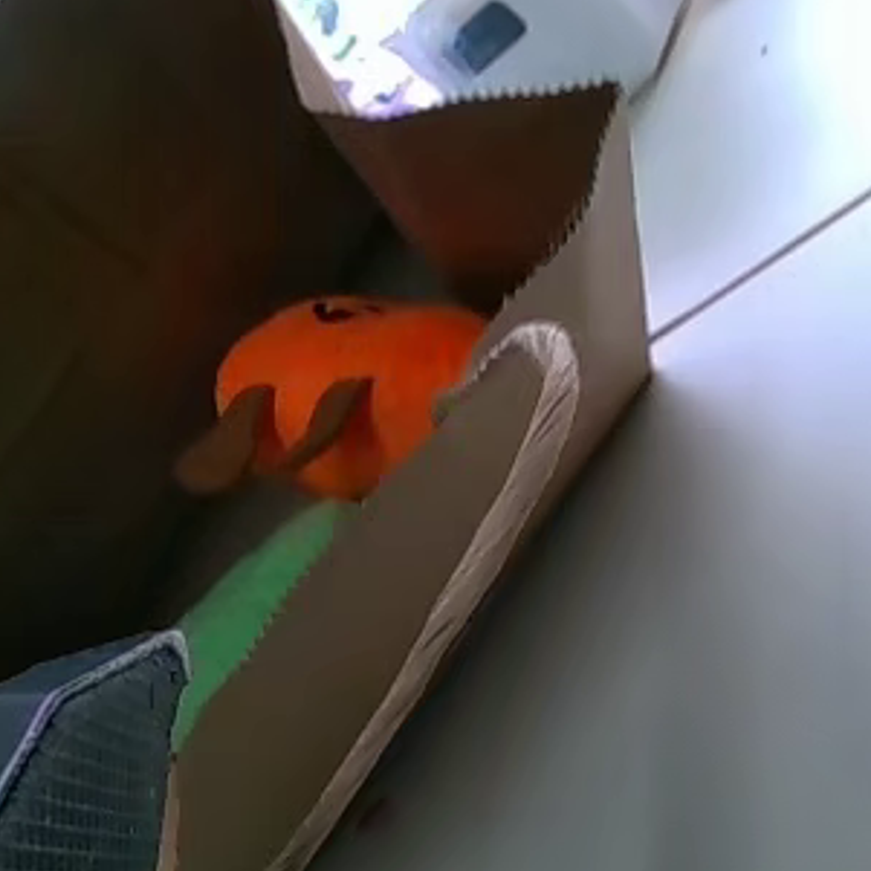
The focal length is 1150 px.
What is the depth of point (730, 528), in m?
0.245
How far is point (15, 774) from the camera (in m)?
0.071
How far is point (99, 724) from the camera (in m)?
0.083
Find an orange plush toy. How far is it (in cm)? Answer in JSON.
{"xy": [328, 392], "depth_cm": 27.5}
